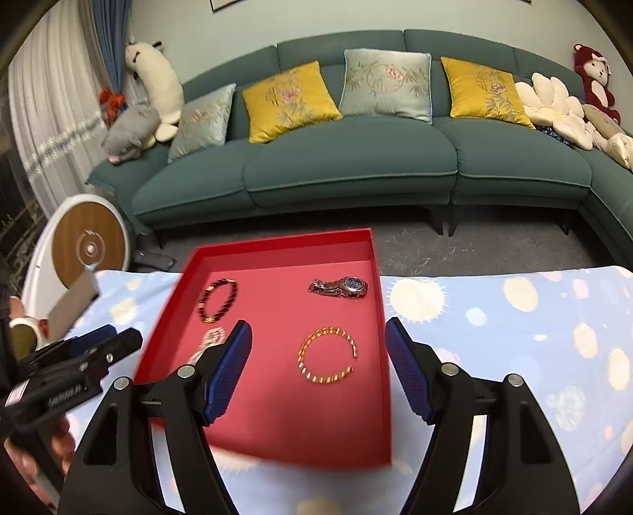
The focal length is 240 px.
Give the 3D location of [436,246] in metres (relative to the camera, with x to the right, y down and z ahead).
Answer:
(0.450, -0.040, 0.834)

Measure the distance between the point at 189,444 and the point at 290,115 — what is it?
1105 mm

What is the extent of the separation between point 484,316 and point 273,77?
1.291m

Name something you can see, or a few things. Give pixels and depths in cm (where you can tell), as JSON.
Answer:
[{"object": "dark bead bracelet", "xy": [217, 300]}, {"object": "pearl bracelet", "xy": [209, 341]}, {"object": "gold bangle", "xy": [328, 355]}, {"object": "silver watch", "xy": [340, 287], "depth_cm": 26.5}, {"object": "red tray", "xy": [379, 356]}]

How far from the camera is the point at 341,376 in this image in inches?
7.87

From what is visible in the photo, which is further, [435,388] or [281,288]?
[281,288]

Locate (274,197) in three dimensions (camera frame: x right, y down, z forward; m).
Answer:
(-0.141, -0.201, 0.796)

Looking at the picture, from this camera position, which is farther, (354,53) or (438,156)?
(354,53)

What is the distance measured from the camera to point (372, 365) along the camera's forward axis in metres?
0.205

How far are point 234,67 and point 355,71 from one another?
740 millimetres

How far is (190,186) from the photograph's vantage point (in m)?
0.842

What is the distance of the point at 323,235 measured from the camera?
287mm

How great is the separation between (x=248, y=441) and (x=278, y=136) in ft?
3.481

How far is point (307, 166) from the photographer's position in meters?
0.721

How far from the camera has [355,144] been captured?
2.332ft

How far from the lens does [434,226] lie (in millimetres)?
881

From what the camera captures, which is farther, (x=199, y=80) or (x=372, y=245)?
(x=199, y=80)

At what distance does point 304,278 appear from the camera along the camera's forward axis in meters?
0.303
